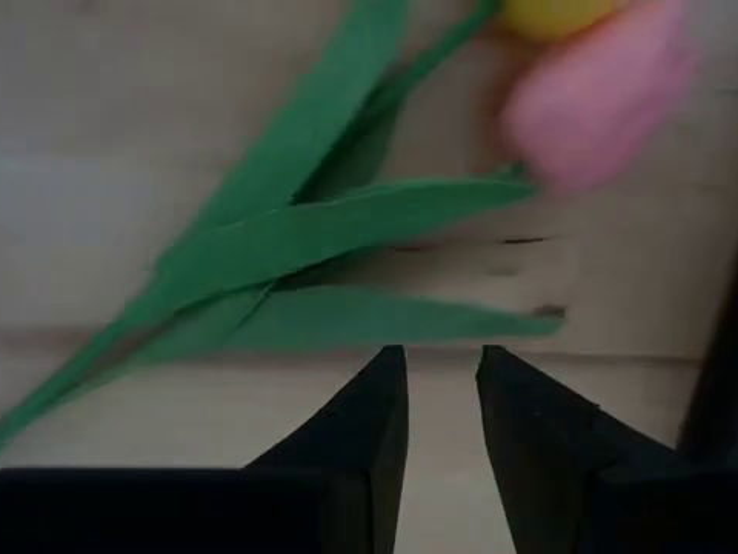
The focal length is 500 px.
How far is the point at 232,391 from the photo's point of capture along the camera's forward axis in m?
0.15

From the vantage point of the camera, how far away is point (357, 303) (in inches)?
5.39

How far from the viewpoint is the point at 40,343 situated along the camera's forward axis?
145 millimetres

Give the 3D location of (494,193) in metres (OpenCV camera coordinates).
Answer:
(0.032, -0.021, 0.126)

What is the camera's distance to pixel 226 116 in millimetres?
128

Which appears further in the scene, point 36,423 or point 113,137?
point 36,423

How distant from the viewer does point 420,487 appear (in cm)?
16.8

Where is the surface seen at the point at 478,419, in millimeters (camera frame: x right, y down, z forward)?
(36, 46, 161)

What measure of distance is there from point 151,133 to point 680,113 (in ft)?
0.46

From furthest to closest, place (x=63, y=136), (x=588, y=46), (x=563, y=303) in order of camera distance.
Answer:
(x=563, y=303), (x=63, y=136), (x=588, y=46)

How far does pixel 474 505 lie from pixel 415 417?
0.04 meters

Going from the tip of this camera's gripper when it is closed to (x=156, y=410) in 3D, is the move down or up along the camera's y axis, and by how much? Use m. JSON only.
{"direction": "down", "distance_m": 0.022}

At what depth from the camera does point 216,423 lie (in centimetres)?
15.8

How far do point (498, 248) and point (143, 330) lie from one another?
0.10 m

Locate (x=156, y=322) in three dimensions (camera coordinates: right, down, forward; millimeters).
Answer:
(-57, 12, 138)

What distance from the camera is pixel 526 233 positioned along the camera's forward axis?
0.14 m

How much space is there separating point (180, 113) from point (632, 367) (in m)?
0.15

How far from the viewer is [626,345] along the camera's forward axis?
0.509 ft

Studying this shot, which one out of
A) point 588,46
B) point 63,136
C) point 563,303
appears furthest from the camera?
point 563,303

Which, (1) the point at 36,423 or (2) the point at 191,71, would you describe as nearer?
(2) the point at 191,71

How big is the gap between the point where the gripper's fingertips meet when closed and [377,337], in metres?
0.03

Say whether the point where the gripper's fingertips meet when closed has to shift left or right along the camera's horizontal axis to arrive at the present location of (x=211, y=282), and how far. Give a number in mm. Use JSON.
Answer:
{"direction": "left", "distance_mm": 58}

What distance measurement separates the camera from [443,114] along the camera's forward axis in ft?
0.42

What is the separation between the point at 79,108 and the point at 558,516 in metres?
0.14

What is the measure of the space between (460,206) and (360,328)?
43 millimetres

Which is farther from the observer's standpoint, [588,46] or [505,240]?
[505,240]

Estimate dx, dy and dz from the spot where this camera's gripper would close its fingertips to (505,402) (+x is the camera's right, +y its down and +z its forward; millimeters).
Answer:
(6, 2, -25)
